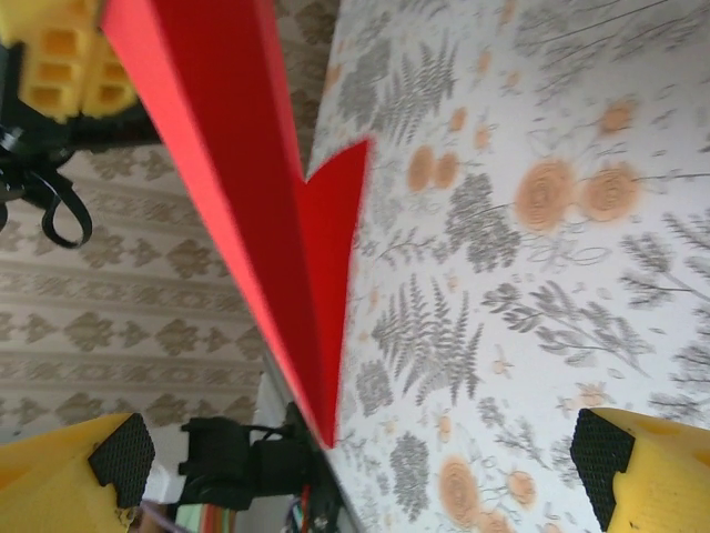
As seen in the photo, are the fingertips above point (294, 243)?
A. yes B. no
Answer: B. no
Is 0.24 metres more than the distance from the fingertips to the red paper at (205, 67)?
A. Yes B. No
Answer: A. Yes
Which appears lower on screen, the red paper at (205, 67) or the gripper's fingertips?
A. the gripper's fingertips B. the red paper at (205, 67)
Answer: A. the gripper's fingertips
